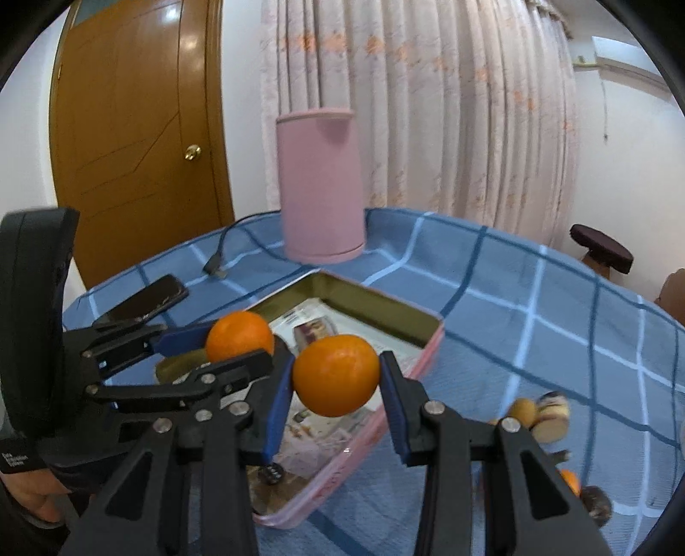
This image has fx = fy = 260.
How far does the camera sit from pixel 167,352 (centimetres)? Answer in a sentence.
In this image, the depth of pixel 167,352 is roughly 14.5 cm.
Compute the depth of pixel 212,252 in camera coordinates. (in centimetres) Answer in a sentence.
The depth of pixel 212,252 is 40.5 cm.
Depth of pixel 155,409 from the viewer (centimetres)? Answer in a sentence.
Pixel 155,409 lies at roughly 8.7 cm from the camera.
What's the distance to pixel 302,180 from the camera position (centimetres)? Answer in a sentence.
Pixel 302,180 is at a depth of 33.9 cm.
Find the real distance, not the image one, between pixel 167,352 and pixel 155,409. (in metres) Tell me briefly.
Straight-line distance, pixel 167,352 to pixel 155,409: 0.068 m.
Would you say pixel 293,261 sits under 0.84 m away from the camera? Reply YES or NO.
YES.
